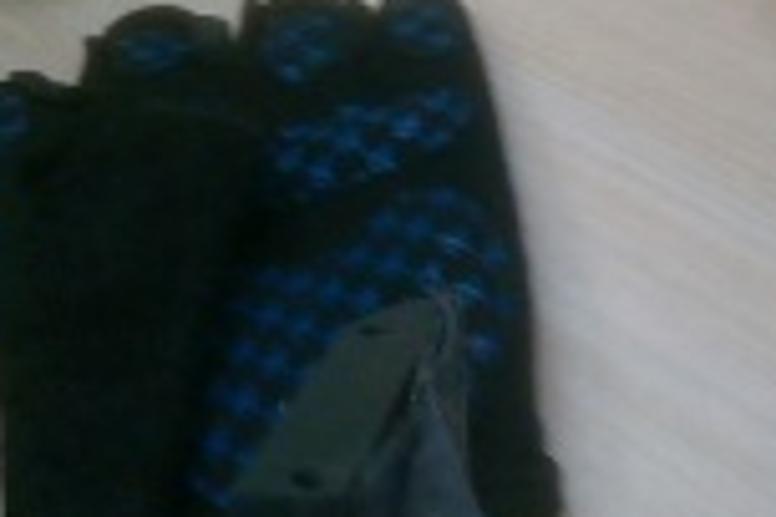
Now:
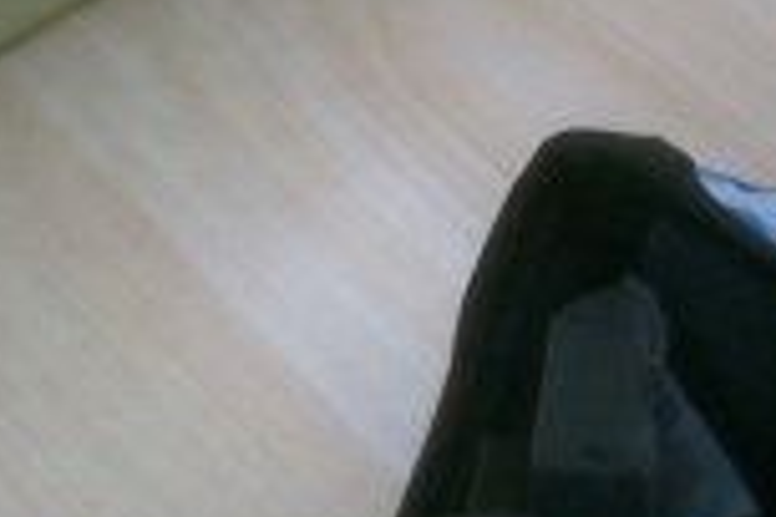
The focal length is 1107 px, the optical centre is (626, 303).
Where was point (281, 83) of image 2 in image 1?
out of view
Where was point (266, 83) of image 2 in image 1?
out of view
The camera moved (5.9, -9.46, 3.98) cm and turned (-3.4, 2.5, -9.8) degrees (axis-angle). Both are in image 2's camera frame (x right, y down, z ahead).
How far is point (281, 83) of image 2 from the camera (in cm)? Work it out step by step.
Same point in image 1: out of view, so can't triangulate
Depth by eye ≈ 19.3 cm
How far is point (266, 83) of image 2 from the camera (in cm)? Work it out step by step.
Same point in image 1: out of view, so can't triangulate
Depth by eye ≈ 19.3 cm
